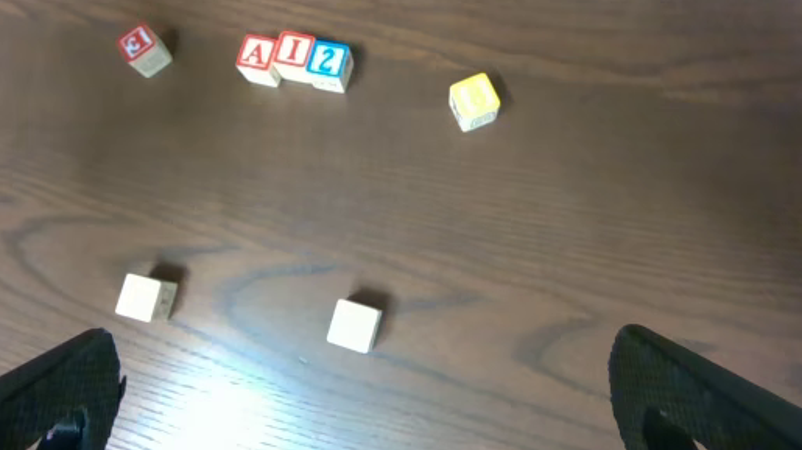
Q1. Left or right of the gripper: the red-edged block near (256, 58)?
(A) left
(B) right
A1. A

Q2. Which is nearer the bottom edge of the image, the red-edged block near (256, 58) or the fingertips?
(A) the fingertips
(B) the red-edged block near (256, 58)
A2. A

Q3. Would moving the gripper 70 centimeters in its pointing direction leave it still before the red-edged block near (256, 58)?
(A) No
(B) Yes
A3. A

